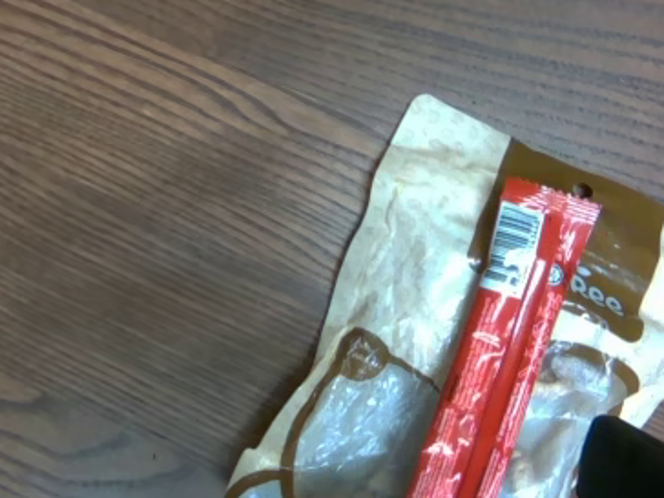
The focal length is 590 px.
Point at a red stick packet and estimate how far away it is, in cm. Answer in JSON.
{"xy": [546, 219], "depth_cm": 21.4}
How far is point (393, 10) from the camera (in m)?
0.26
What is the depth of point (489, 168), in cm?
24.4
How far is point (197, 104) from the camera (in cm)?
25.9
